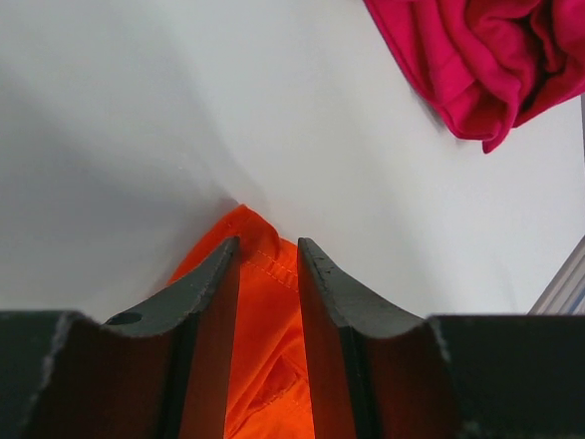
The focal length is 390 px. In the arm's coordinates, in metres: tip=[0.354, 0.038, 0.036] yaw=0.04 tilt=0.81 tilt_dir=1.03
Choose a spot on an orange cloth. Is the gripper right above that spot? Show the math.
Orange cloth: pixel (269, 393)
Spot straight below the gripper: (253, 238)
Gap right in the image ≈ 0.007 m
Gap up in the image ≈ -0.077 m
Image right, in the arm's axes = (cos(yaw), sin(yaw)) = (cos(0.04), sin(0.04)) = (0.999, 0.040)
Image up, in the arm's axes = (-sin(yaw), cos(yaw)) = (-0.040, 0.999)
Move = gap right * image right + gap up * image up = 0.007 * (0.999, 0.040) + (-0.077) * (-0.040, 0.999) = (0.010, -0.077) m
New position = tip + move = (0.354, 0.038) + (0.010, -0.077) = (0.364, -0.039) m
Distance to move = sqrt(0.010^2 + (-0.077)^2) = 0.078 m
Lined up (within 0.02 m)? 0.078 >= 0.02, so no
